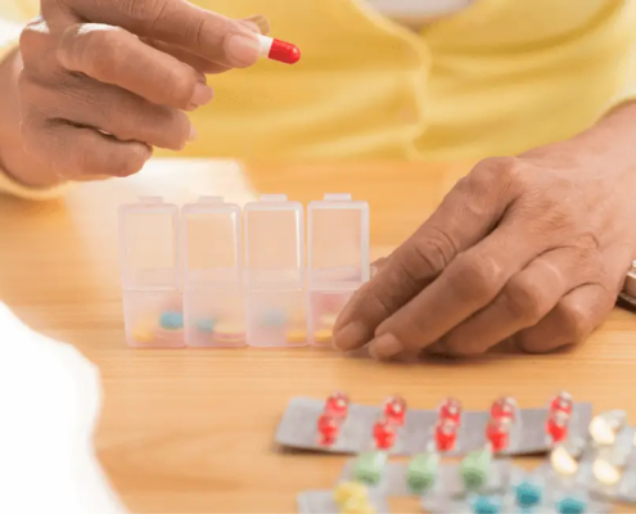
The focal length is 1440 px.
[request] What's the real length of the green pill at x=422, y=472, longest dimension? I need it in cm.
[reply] 1.3 cm
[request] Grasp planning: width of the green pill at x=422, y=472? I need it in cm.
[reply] 0.9 cm
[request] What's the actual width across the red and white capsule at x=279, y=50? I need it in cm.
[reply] 0.7 cm
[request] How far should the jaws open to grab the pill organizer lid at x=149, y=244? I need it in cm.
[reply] 2.1 cm
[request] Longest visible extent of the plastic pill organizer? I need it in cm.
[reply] 9.1 cm
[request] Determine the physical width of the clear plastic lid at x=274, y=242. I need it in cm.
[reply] 2.1 cm
